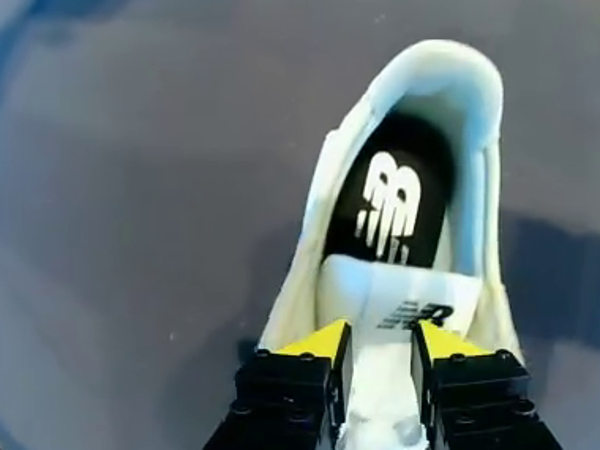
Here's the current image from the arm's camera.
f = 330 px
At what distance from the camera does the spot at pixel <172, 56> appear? The depth is 22.6 cm.
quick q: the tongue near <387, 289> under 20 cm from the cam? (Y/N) Y
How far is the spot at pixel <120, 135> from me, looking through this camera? The spot at pixel <120, 135> sits about 22.1 cm away.
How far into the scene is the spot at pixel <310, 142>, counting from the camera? Approximately 21.2 cm.
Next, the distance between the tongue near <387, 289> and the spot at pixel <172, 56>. Looks like 23.5 cm.
